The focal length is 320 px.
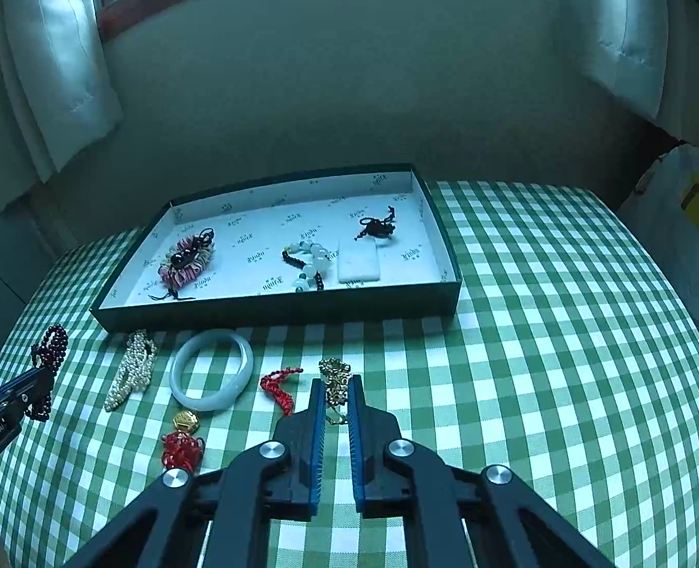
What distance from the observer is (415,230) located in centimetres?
31.3

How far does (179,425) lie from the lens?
0.577ft

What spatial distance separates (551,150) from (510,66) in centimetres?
18.8

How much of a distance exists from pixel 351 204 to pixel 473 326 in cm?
20.8

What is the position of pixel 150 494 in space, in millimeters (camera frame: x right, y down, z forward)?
(-47, 48, 50)

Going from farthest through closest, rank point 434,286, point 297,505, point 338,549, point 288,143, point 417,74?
point 288,143 → point 417,74 → point 434,286 → point 338,549 → point 297,505

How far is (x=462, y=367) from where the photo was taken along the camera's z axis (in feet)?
0.645

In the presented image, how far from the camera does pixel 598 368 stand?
17.7 cm

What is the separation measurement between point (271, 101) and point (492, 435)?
0.534 metres

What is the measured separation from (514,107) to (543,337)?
0.447m

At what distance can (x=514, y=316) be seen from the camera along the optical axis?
22.3 cm

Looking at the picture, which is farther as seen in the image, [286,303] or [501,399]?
[286,303]

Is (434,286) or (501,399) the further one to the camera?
(434,286)

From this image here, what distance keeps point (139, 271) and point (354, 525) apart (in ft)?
1.120

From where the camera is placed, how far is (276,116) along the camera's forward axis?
0.470 metres

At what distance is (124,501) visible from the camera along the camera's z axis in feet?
0.440

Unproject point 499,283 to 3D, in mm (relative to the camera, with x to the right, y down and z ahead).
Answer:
(128, -2, 250)

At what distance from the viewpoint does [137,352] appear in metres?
0.219

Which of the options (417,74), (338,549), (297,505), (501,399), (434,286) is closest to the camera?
(297,505)

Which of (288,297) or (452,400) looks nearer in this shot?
(452,400)

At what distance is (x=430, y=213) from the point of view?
0.291 metres

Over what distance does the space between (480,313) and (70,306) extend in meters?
0.482

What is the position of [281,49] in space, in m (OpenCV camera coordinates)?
(-0.099, -0.370, 0.386)
